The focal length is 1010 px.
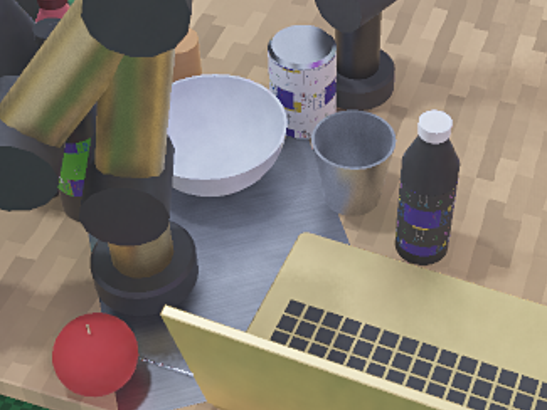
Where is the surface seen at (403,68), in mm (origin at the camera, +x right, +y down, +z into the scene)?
(157, -166, 1219)

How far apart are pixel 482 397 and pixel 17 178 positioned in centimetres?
44.0

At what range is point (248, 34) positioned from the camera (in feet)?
4.165

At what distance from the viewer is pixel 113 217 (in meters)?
0.890

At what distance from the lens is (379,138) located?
104.9 cm

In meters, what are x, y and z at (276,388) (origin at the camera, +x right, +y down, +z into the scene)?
(0.003, 0.142, 0.792)

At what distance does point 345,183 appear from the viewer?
3.325ft

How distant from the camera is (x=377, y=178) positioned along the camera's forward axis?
1018 millimetres

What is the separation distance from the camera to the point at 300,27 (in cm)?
110.0

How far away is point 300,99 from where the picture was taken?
43.01 inches

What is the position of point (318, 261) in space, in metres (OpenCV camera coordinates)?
(0.045, 0.056, 1.008)

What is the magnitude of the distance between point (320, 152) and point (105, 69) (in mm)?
327

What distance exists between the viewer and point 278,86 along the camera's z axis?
109.3 cm

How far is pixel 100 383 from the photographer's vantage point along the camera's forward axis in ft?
2.920

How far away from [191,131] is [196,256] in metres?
0.193
